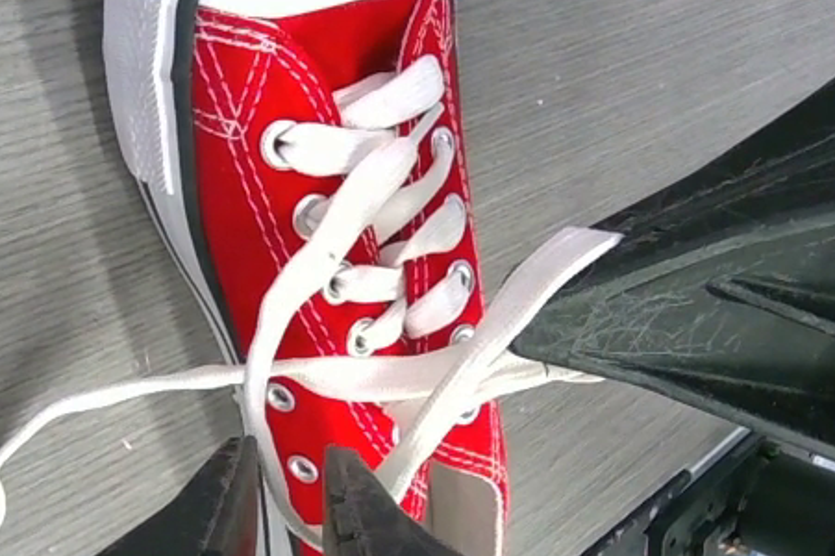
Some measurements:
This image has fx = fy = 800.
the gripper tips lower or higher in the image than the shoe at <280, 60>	lower
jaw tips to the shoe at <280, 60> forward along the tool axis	2.4 inches
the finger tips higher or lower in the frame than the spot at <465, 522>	higher
